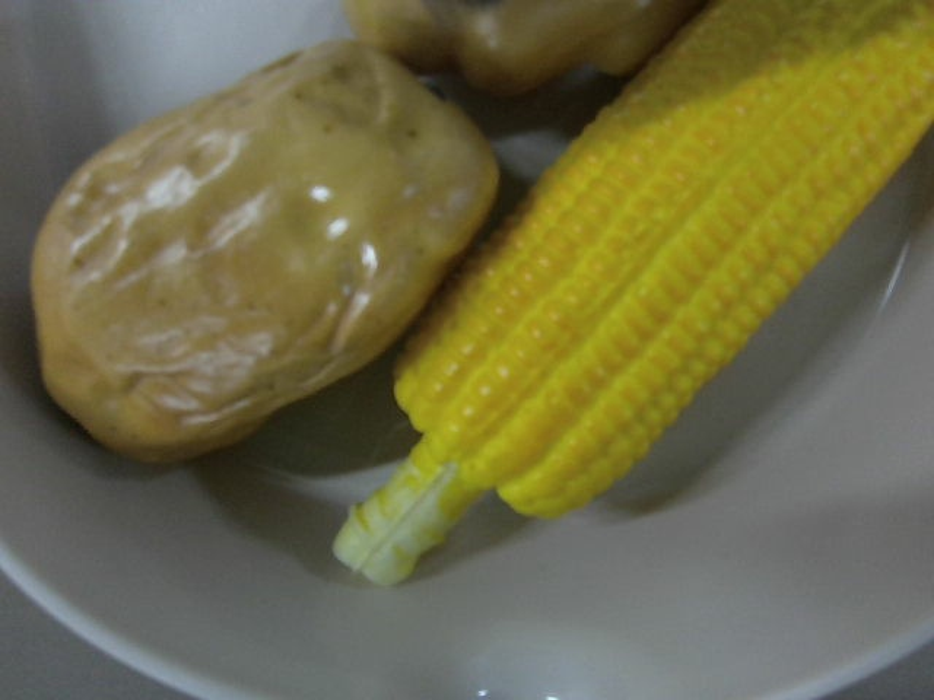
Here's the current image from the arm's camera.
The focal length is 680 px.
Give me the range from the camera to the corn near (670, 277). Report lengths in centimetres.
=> 12.4 centimetres
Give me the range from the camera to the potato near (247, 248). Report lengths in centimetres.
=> 11.4 centimetres
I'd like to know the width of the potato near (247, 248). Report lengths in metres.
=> 0.057 metres
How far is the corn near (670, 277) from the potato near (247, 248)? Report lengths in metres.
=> 0.075 metres
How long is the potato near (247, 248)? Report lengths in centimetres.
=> 9.1 centimetres
